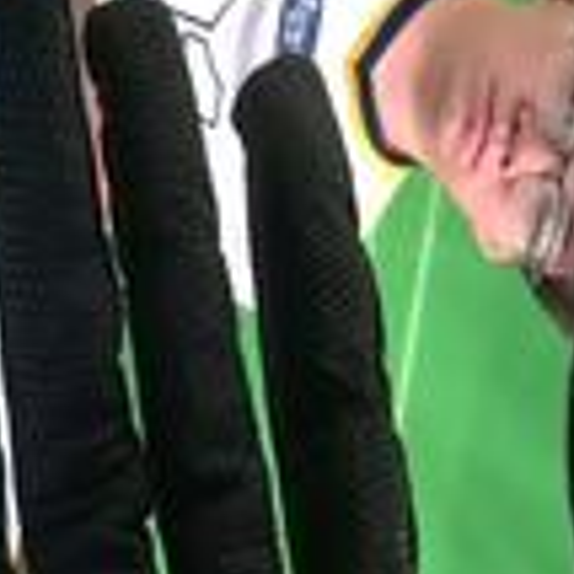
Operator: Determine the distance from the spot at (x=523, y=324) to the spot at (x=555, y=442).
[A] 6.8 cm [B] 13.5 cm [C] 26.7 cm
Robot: B
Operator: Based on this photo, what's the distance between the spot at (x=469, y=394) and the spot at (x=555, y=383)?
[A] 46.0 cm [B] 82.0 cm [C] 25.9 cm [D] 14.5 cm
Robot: D
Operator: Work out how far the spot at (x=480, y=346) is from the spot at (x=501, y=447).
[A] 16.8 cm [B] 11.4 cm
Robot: B
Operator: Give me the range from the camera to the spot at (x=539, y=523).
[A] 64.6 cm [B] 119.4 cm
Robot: B
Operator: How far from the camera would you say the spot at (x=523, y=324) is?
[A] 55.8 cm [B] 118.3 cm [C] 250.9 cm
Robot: B
